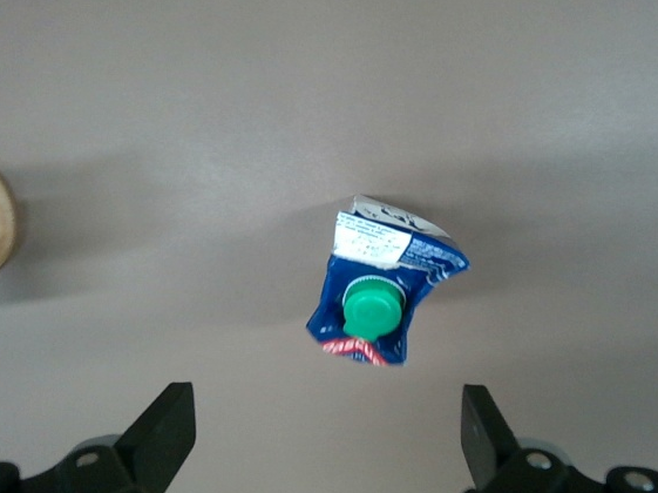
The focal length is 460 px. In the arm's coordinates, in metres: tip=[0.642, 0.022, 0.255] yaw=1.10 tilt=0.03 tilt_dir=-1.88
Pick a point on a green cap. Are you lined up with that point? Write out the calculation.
Green cap: at (370, 308)
Going straight down, the gripper lands at: (342, 339)
Error right in the picture: about 0.015 m
Error up in the picture: about 0.021 m
Picture right, in the arm's axes = (cos(yaw), sin(yaw)) = (cos(1.10), sin(1.10)) = (0.454, 0.891)
Picture up, in the arm's axes = (-sin(yaw), cos(yaw)) = (-0.891, 0.454)
Move = error right * picture right + error up * picture up = 0.015 * (0.454, 0.891) + 0.021 * (-0.891, 0.454) = (-0.012, 0.023) m
Goal = tip + move = (0.642, 0.022) + (-0.012, 0.023) = (0.630, 0.045) m
Distance to move = sqrt((-0.012)^2 + 0.023^2) = 0.026 m
Lined up (within 0.02 m)? 0.026 >= 0.02, so no
